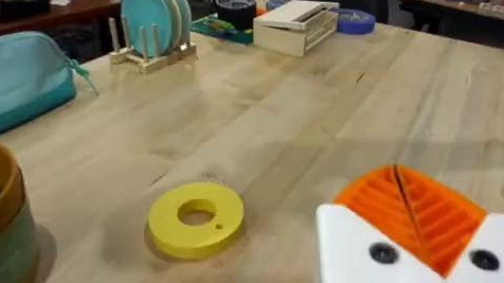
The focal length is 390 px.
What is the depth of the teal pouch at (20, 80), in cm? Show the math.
Actual span ≈ 11.1 cm
Edges: (12, 34), (28, 120)
Span in the image = √((28 - 12)² + (120 - 34)²) = 87 px
Distance from the camera = focal length × actual span / span in the image = 390 × 11.1 / 87 = 49.8 cm
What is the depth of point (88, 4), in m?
1.306
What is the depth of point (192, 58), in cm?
71.0
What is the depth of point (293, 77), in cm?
66.7
